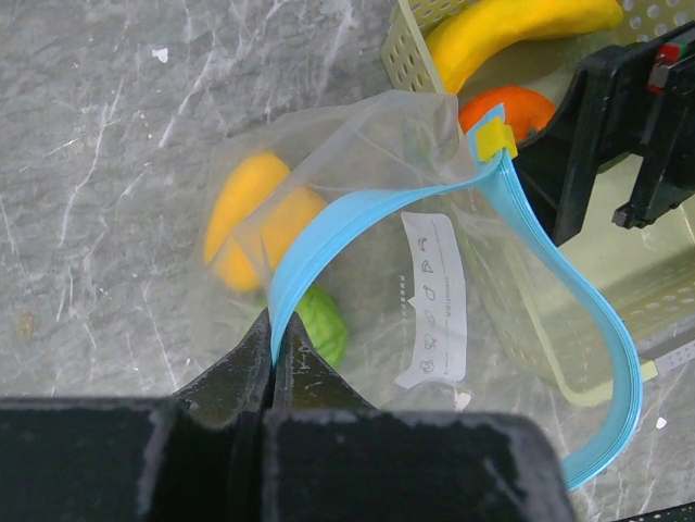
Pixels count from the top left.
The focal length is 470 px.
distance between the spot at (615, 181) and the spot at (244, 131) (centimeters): 30.5
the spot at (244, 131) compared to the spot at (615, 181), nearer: spot at (244, 131)
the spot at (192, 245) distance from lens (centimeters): 34.6
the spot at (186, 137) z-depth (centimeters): 34.3
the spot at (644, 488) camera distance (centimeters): 41.7
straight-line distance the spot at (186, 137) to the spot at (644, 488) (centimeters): 47.4
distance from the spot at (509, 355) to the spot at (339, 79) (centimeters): 25.2
